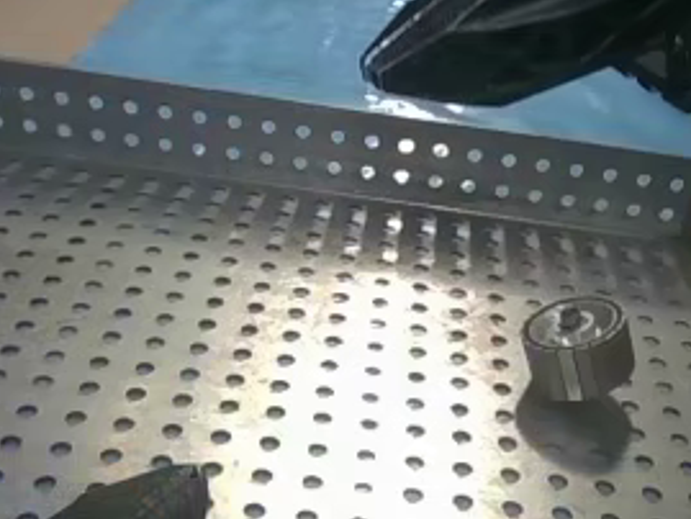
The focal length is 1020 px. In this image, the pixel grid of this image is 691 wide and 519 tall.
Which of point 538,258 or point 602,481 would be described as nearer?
point 602,481

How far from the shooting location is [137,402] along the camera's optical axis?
0.310 meters

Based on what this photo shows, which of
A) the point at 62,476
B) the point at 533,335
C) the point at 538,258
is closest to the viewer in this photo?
the point at 62,476

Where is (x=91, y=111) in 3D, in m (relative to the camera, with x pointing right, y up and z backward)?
(-0.107, 0.061, -0.441)

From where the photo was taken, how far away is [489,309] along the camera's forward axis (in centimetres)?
37.3

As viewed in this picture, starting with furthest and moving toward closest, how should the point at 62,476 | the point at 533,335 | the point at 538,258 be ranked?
the point at 538,258
the point at 533,335
the point at 62,476

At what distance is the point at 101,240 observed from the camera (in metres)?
0.391

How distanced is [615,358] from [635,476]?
0.042 meters

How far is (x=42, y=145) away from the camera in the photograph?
44.8 cm

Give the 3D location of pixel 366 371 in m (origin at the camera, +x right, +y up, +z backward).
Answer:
(0.007, -0.038, -0.336)

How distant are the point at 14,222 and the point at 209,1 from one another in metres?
0.292

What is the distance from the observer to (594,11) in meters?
0.236

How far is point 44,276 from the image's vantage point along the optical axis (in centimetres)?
36.6

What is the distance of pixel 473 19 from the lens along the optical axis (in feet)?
0.758

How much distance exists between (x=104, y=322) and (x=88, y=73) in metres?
0.134

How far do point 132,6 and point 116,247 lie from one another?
27.7 cm

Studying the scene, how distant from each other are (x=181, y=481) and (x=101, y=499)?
0.011 meters

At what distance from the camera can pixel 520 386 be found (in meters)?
0.334

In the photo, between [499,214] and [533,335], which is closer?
[533,335]

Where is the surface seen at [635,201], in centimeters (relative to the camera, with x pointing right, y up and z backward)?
(12.5, 2.4, -43.6)

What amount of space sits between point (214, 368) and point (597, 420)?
0.412 feet

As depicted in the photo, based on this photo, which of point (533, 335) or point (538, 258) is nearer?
point (533, 335)

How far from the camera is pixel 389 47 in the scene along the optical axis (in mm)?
244
